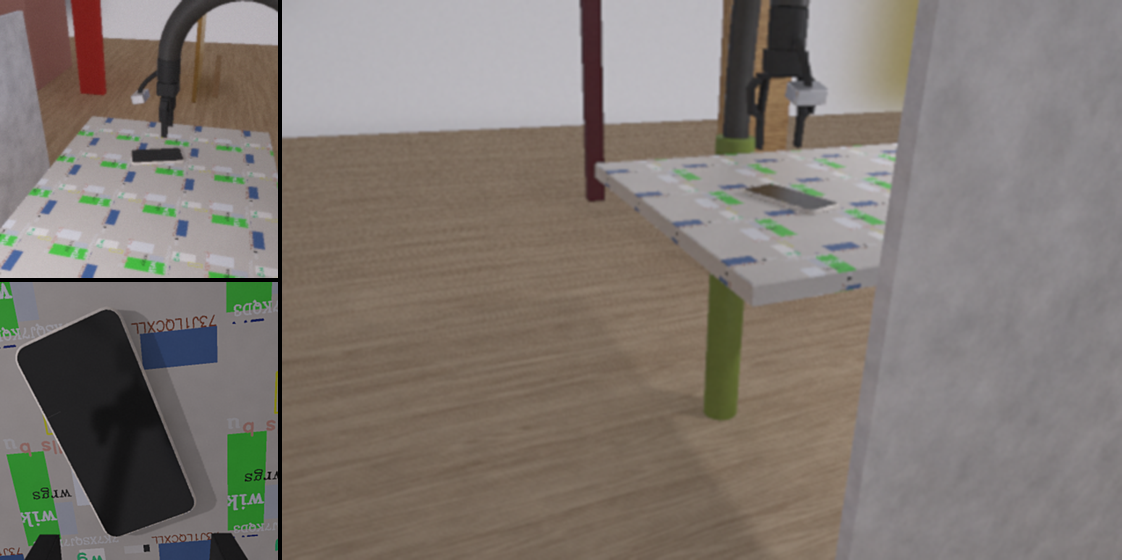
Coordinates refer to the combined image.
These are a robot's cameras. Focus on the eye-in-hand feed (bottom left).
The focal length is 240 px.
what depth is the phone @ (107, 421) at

0.165 meters

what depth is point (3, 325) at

0.157 meters

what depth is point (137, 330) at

0.159 meters

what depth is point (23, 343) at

0.160 meters

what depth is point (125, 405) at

0.162 meters

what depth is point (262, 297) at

0.155 meters

